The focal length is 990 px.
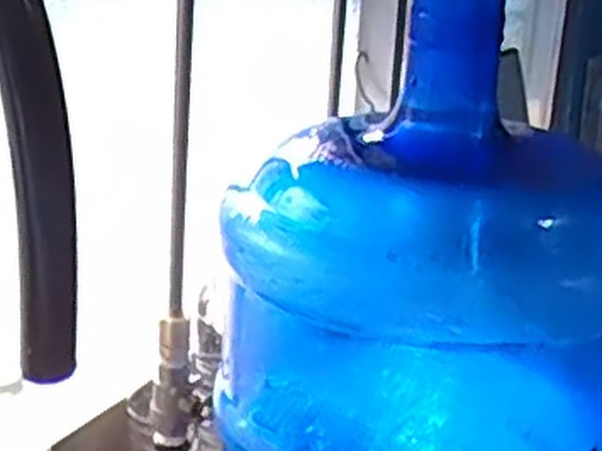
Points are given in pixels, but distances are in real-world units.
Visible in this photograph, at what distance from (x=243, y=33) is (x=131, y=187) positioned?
196 mm

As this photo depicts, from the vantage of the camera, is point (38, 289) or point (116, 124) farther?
point (116, 124)

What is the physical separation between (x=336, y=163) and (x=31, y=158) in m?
0.247

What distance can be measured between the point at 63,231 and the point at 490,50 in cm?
31.1

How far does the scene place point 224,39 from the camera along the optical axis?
935mm

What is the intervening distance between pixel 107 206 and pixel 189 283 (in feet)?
0.362

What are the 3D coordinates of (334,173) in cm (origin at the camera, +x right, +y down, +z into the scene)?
(1.8, -2.8, 53.1)

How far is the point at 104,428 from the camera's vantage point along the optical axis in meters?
0.854

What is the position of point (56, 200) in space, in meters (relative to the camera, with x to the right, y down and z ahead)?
(-0.080, -0.008, 0.318)

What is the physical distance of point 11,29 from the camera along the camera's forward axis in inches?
11.83

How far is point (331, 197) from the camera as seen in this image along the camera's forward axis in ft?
1.714

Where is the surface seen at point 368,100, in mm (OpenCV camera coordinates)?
(88, -163, 1296)

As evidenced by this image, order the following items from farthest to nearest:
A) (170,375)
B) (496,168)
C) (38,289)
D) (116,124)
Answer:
(116,124) > (170,375) > (496,168) > (38,289)

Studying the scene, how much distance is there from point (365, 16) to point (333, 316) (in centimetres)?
82.0

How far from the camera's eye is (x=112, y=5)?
86.3 centimetres

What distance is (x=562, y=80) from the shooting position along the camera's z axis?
1.906m

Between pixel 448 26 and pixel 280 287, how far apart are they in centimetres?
16.9

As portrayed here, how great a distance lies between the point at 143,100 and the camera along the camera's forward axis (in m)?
0.896

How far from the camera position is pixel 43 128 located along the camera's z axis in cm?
31.0

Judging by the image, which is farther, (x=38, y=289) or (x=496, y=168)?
(x=496, y=168)

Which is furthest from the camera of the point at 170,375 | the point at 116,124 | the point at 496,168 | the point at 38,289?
the point at 116,124

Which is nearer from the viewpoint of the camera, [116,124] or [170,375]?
[170,375]

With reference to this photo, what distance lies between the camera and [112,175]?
0.908 meters
